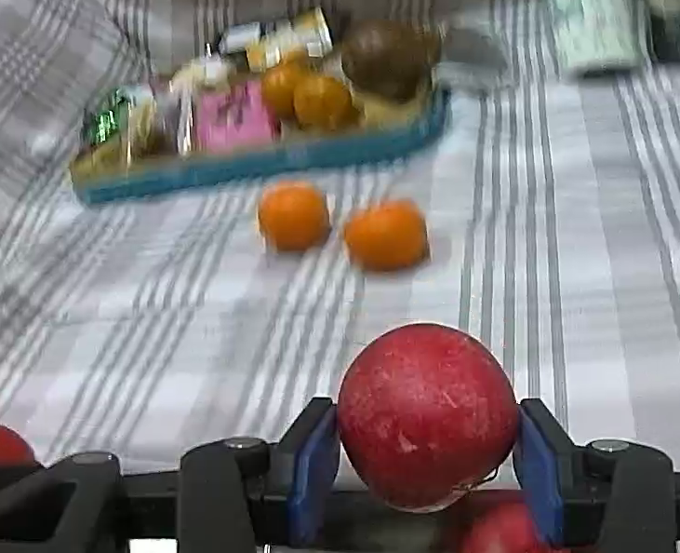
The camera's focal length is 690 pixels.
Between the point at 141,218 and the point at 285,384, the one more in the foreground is the point at 285,384.
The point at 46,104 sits 59.9 cm from the camera.
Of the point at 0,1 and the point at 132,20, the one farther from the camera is the point at 132,20.
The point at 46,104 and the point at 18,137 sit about 4.9 cm from each other.
